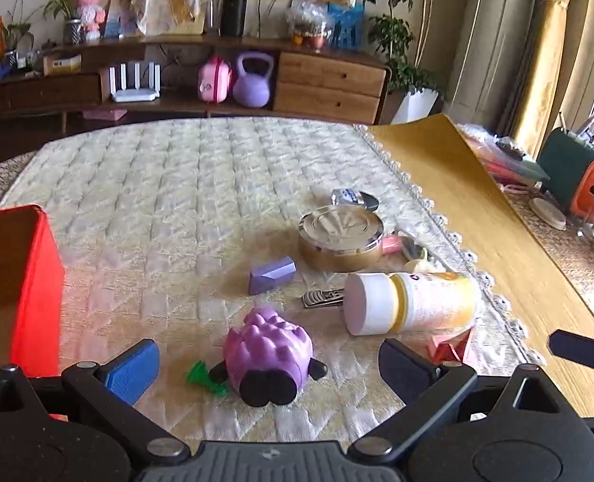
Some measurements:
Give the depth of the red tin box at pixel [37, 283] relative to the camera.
Estimated at 17.9 cm.
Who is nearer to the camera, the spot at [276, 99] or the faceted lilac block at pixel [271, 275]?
The faceted lilac block at pixel [271, 275] is closest.
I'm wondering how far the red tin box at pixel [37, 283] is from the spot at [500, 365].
About 35.4 cm apart.
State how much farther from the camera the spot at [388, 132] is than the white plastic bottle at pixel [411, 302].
Something like 38.2 cm.
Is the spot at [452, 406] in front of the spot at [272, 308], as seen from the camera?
Yes
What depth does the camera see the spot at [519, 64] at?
Close to 134.4 cm.
